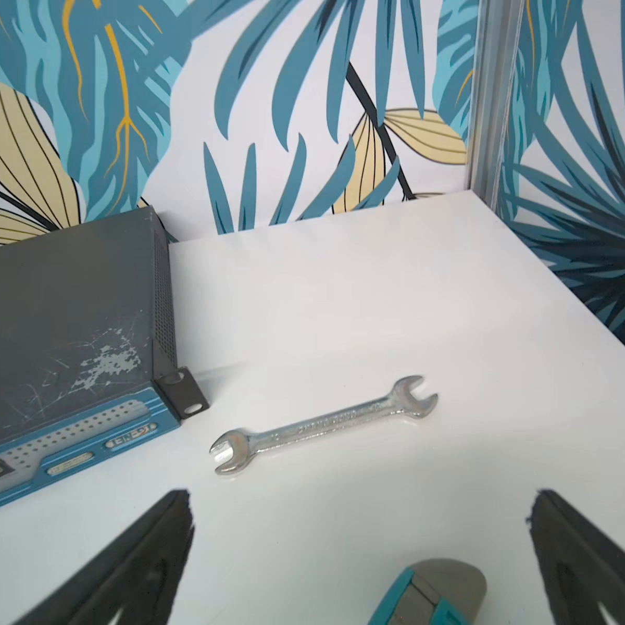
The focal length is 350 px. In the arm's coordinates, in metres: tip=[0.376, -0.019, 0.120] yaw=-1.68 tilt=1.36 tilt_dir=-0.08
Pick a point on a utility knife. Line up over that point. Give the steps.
Utility knife: at (430, 592)
Going straight down, the gripper lands at: (383, 611)
Error right in the image ≈ 0.021 m
Error up in the image ≈ 0.005 m
Image right, in the arm's axes = (cos(yaw), sin(yaw)) = (cos(-1.68), sin(-1.68)) = (-0.109, -0.994)
Image up, in the arm's axes = (-sin(yaw), cos(yaw)) = (0.994, -0.109)
Move = error right * image right + error up * image up = 0.021 * (-0.109, -0.994) + 0.005 * (0.994, -0.109) = (0.003, -0.021) m
Target = tip + move = (0.376, -0.019) + (0.003, -0.021) = (0.379, -0.040) m
Length of the move = sqrt(0.003^2 + (-0.021)^2) = 0.021 m
Already lined up (within 0.02 m)? 0.021 >= 0.02, so no
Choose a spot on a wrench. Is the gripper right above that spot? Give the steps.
Wrench: at (325, 424)
Going straight down, the gripper lands at: (383, 611)
Error right in the image ≈ -0.037 m
Error up in the image ≈ 0.098 m
Image right, in the arm's axes = (cos(yaw), sin(yaw)) = (cos(-1.68), sin(-1.68)) = (-0.109, -0.994)
Image up, in the arm's axes = (-sin(yaw), cos(yaw)) = (0.994, -0.109)
Move = error right * image right + error up * image up = -0.037 * (-0.109, -0.994) + 0.098 * (0.994, -0.109) = (0.101, 0.026) m
Target = tip + move = (0.376, -0.019) + (0.101, 0.026) = (0.477, 0.007) m
Length of the move = sqrt(0.101^2 + 0.026^2) = 0.104 m
Lined up (within 0.02 m)? 0.104 >= 0.02, so no
